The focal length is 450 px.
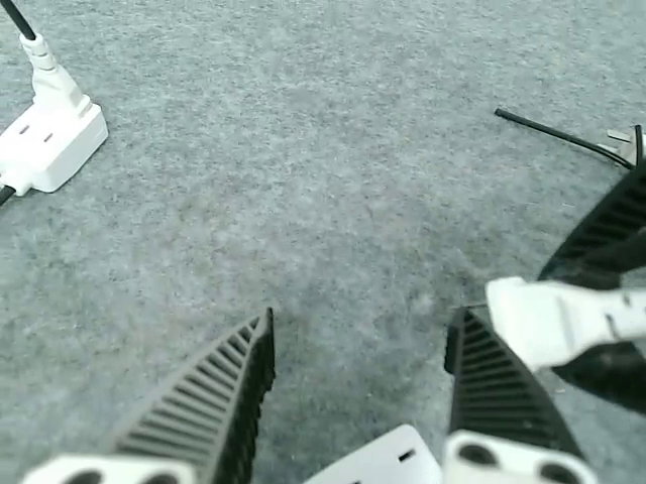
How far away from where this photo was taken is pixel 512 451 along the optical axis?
7.1 centimetres

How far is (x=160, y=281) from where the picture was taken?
194mm

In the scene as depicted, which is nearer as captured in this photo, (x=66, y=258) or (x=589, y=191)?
(x=66, y=258)

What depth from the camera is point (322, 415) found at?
0.557 ft

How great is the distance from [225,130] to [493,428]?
0.224 metres

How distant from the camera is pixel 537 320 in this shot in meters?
0.108

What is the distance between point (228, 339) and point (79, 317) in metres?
0.103

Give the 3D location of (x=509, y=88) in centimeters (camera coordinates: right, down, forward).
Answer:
(14.3, -11.8, 34.7)

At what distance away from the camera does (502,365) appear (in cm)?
9.4

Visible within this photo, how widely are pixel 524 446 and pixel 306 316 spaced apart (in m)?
0.127

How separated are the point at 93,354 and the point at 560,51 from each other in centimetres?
43.1

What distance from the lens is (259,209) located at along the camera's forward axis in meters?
0.228

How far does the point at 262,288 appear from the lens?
0.199 m

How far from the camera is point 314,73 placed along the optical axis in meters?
0.315

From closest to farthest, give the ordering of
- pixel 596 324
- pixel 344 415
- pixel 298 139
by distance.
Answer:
pixel 596 324 → pixel 344 415 → pixel 298 139

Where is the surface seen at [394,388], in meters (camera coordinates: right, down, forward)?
(0.029, 0.057, 0.180)

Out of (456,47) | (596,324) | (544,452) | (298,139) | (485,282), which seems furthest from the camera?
(456,47)

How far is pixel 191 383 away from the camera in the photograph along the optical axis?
92 mm

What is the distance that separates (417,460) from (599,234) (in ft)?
0.292

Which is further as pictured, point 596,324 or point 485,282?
point 485,282

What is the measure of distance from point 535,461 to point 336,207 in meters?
0.178

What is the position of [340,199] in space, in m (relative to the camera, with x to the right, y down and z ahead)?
(0.011, -0.024, 0.242)

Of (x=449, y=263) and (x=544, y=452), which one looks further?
(x=449, y=263)
